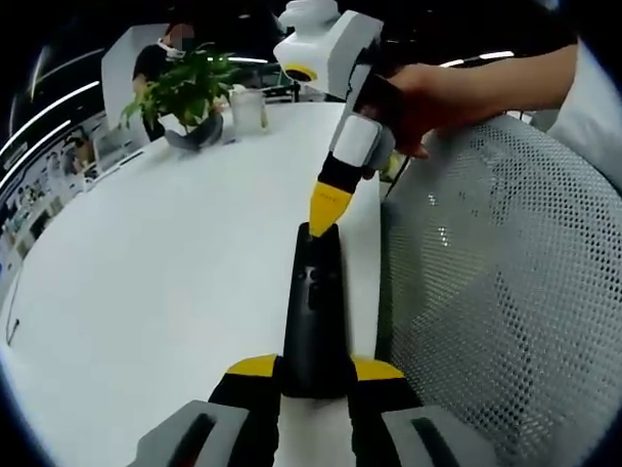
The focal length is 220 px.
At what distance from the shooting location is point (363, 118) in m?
0.11

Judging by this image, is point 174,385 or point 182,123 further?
point 182,123

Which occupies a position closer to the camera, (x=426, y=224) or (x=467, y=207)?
(x=467, y=207)

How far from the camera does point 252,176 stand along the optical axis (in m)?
0.33

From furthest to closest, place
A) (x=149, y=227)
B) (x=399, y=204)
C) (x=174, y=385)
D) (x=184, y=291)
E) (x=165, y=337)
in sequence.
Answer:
(x=149, y=227)
(x=399, y=204)
(x=184, y=291)
(x=165, y=337)
(x=174, y=385)

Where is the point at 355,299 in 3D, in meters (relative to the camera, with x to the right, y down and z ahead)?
(0.033, 0.049, 0.153)

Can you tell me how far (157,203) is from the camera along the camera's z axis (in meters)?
0.29

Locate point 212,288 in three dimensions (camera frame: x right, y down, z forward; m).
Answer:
(-0.084, 0.045, 0.166)

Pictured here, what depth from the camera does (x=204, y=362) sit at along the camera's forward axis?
0.382 feet

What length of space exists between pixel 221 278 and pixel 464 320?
0.609ft

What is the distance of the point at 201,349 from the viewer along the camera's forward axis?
4.85 inches

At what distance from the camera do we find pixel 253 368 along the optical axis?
8.2 cm

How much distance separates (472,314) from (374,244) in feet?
0.38

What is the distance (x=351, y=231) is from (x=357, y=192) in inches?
3.31

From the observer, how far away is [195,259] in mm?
192

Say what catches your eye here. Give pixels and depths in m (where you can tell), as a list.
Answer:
- pale cup [249,110]: 0.501 m
- potted plant [183,87]: 0.411 m
- white table [163,261]: 0.191 m
- person [163,51]
- black remote [313,292]: 0.139 m

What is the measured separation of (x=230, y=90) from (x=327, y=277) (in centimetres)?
57.4

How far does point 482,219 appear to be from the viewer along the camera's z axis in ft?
0.34
